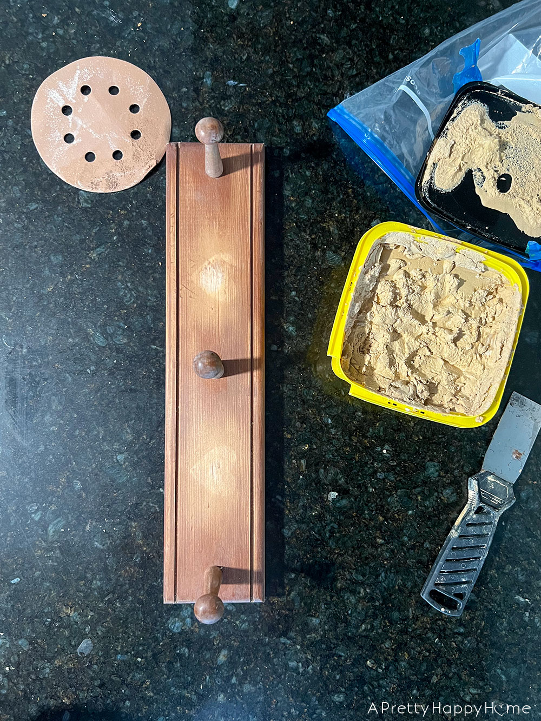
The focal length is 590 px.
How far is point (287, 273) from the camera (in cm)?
55.2
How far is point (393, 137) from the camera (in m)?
0.538
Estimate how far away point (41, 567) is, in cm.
53.9
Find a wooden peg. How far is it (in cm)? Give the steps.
Location: (211, 143)
Opposite edges: (207, 117), (215, 177)
Size in the image = sqrt((215 - 207)^2 + (177 - 117)^2) = 61 px
True size ≈ 4.6 cm
Distance from the camera = focal length * true size / size in the image = 590 * 4.6 / 61 = 44.5 cm
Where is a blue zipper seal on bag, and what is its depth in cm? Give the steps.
Location: (378, 154)
Opposite edges: (335, 108), (442, 232)
Size in the image = sqrt((442 - 335)^2 + (232 - 108)^2) = 164 px
True size ≈ 15.1 cm
Distance from the camera = focal length * true size / size in the image = 590 * 15.1 / 164 = 54.3 cm
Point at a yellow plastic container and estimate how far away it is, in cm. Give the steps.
Location: (344, 311)
Opposite edges: (403, 223), (434, 420)
Size in the image = sqrt((434 - 403)^2 + (420 - 223)^2) = 199 px
True size ≈ 17.7 cm
Distance from the camera = focal length * true size / size in the image = 590 * 17.7 / 199 = 52.5 cm
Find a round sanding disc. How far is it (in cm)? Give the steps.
Location: (100, 123)
Opposite edges: (32, 103), (165, 143)
Size in the image = sqrt((165 - 32)^2 + (143 - 103)^2) = 139 px
True size ≈ 12.7 cm
Distance from the camera = focal length * true size / size in the image = 590 * 12.7 / 139 = 53.9 cm
